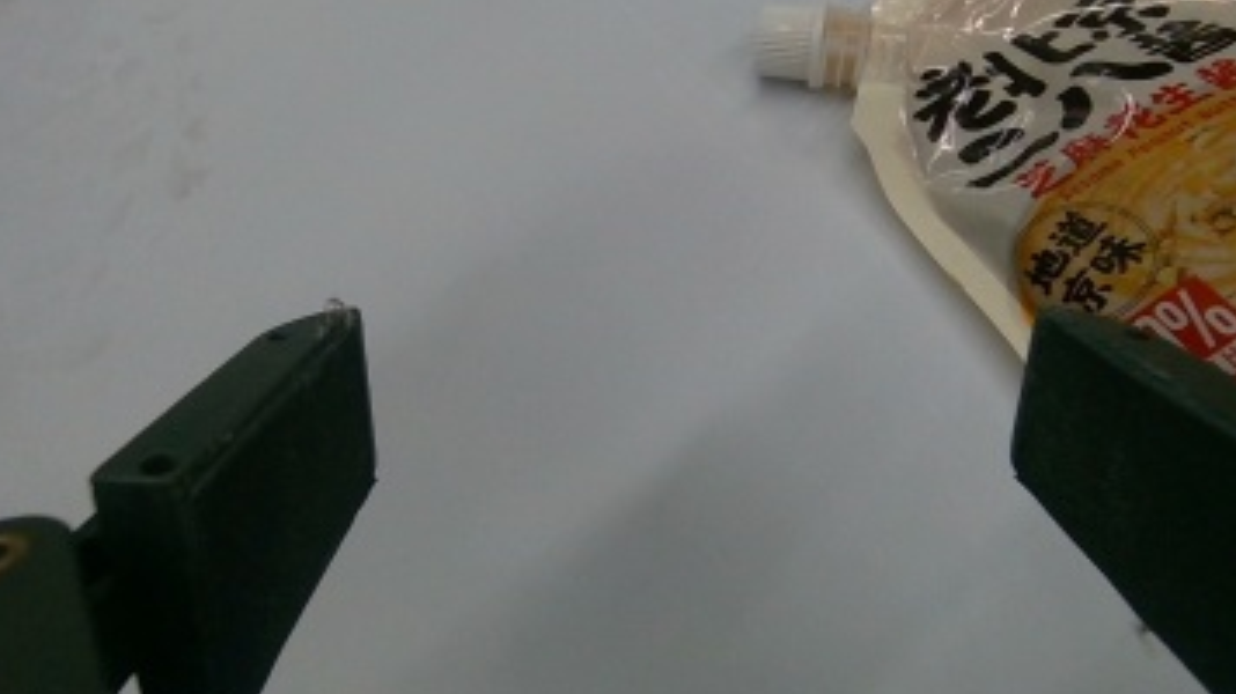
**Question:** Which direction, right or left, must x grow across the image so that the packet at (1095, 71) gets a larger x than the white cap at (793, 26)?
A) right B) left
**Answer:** A

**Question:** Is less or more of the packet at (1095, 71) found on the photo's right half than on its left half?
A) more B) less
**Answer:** A

